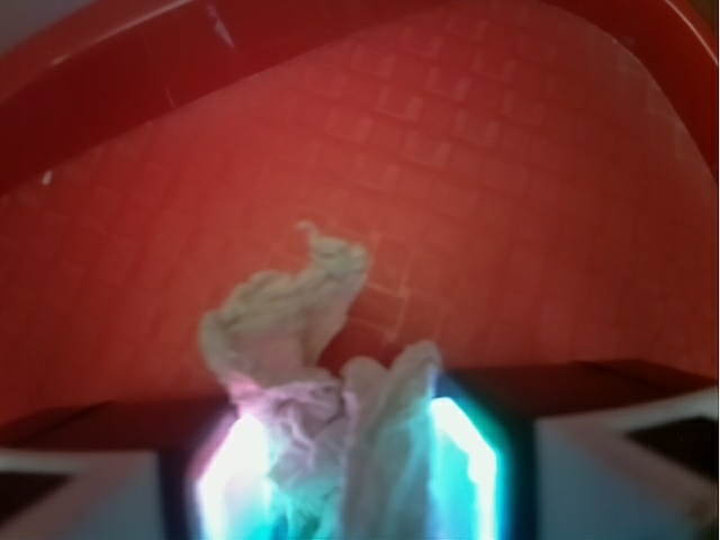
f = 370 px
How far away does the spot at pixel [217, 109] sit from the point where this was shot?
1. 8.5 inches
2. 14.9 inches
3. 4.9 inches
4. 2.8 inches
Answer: 4. 2.8 inches
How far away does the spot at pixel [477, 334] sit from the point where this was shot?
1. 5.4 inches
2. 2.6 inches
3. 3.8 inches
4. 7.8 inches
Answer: 2. 2.6 inches
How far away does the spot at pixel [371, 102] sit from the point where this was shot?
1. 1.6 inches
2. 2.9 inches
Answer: 2. 2.9 inches
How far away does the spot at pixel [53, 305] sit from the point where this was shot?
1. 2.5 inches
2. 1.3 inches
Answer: 1. 2.5 inches
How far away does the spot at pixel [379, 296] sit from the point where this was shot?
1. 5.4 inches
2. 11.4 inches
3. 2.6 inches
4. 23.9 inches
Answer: 3. 2.6 inches
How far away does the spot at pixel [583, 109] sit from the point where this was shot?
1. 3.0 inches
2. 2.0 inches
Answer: 1. 3.0 inches
